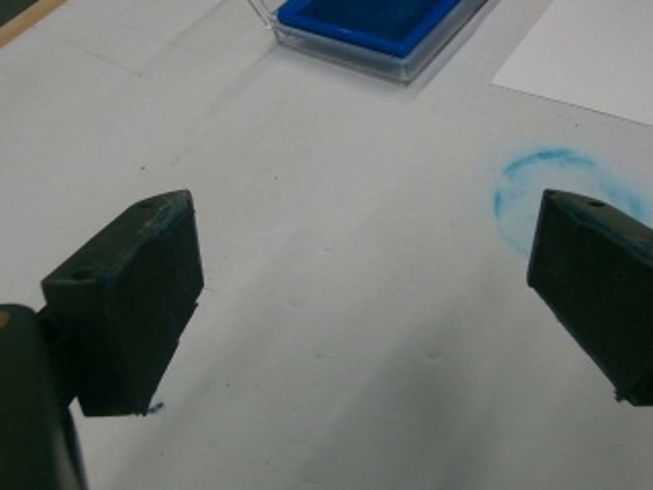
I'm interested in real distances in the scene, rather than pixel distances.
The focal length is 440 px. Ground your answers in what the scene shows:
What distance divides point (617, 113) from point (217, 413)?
0.178 meters

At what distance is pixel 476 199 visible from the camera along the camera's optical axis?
158 millimetres

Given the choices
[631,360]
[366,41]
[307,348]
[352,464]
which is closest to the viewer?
[631,360]

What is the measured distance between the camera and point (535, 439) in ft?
0.375

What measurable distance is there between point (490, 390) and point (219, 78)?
20.4 centimetres

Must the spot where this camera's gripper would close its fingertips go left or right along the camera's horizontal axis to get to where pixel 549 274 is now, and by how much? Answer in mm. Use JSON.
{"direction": "right", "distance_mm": 42}

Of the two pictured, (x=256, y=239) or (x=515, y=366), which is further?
(x=256, y=239)

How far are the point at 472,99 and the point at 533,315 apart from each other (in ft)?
0.323

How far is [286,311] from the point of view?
15.4cm

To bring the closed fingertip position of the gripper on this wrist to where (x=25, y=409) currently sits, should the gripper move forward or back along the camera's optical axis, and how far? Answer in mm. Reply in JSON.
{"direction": "back", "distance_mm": 55}

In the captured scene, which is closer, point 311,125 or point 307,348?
point 307,348

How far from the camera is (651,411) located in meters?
0.111

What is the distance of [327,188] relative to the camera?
0.179 metres

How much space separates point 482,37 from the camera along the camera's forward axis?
20.3 cm

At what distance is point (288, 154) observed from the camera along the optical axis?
196 millimetres

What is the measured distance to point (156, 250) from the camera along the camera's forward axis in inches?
3.33

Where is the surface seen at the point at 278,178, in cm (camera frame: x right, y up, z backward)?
(-2.0, 2.8, -18.9)

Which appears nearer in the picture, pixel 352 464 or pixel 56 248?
pixel 352 464

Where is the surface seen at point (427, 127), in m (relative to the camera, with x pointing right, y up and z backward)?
(0.042, 0.049, -0.182)

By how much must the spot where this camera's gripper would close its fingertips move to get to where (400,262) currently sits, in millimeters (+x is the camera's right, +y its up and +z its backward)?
(17, -11, -45)

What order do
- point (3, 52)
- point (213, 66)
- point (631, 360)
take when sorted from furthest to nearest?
point (3, 52) → point (213, 66) → point (631, 360)

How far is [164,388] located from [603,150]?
175 mm

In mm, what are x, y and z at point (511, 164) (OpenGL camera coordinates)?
(69, 30, -162)

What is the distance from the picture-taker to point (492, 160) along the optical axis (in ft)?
0.542

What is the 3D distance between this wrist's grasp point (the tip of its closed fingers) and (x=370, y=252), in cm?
5.2

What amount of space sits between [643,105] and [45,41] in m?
0.370

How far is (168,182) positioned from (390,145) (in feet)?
0.337
